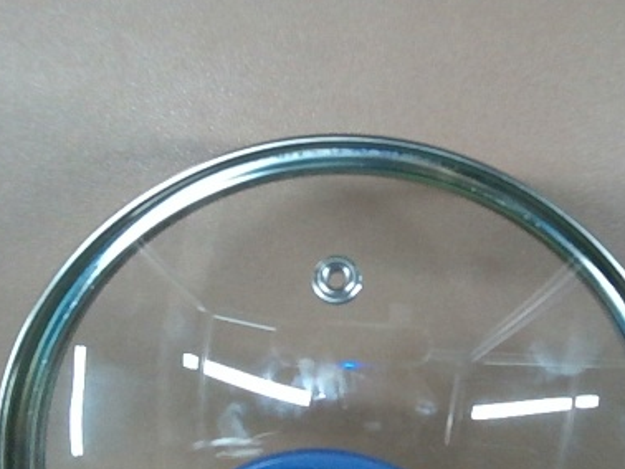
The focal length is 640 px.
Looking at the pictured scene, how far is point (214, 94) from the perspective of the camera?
229 millimetres

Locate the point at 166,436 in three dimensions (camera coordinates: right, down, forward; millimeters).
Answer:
(-46, 64, 203)

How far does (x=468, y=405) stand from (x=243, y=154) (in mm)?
105

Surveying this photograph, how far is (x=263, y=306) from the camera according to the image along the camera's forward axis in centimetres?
20.4

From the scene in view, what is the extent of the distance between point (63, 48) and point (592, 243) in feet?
0.60

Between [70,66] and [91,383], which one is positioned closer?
[91,383]

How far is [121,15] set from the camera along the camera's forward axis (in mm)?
230

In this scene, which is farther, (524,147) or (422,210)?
(524,147)

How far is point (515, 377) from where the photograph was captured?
19.5 centimetres

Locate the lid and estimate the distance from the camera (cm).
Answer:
(344, 345), 20.3 cm

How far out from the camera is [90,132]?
0.771ft

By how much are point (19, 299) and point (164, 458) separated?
0.284 ft

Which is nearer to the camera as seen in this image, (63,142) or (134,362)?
(134,362)

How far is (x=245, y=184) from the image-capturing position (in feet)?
0.55

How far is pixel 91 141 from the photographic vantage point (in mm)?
235

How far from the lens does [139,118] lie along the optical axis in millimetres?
233

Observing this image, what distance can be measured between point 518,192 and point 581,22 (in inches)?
3.59

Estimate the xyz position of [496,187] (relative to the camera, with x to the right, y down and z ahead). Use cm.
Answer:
(4.6, -1.2, 15.8)
